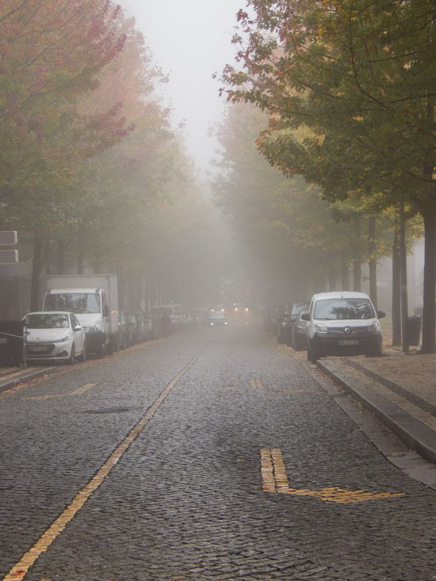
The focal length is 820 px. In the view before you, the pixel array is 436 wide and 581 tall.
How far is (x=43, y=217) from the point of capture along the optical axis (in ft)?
78.9

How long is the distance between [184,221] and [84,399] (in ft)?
158

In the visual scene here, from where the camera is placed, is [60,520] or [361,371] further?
[361,371]

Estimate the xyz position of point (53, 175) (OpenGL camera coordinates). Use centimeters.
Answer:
(-447, 312, -2219)

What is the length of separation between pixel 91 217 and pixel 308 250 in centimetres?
1208

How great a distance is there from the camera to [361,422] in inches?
441

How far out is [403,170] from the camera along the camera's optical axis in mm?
14749

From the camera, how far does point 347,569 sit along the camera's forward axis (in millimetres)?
4829

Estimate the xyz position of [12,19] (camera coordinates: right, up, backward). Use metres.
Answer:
(-5.16, 6.80, -20.51)

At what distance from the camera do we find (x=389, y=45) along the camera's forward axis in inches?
542

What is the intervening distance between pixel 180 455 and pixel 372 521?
3.27 m

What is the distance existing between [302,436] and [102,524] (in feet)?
15.0

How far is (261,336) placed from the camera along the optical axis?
157ft

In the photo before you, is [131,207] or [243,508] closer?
[243,508]

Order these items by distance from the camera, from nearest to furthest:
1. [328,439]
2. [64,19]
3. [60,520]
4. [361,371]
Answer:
[60,520] < [328,439] < [361,371] < [64,19]

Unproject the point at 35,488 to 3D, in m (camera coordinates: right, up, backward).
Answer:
(-1.61, -1.76, -7.25)

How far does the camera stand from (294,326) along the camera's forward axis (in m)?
30.7

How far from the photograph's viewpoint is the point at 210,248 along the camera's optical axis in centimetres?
7387

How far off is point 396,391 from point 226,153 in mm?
41322

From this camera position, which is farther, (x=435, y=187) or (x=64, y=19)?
(x=64, y=19)

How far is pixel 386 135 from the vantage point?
1435 cm

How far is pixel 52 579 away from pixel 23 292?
144 ft

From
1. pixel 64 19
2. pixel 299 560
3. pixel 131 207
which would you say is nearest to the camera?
pixel 299 560
